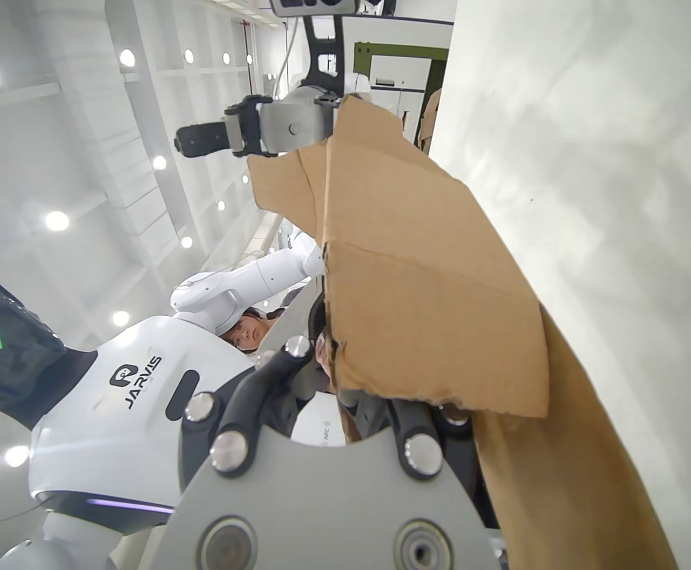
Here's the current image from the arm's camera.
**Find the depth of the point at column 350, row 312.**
7 centimetres.

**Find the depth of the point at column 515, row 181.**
27 centimetres.

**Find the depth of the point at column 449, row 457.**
6 centimetres.

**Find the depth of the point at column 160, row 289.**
468 centimetres.

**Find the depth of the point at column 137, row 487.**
28 centimetres.

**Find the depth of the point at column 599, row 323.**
17 centimetres.

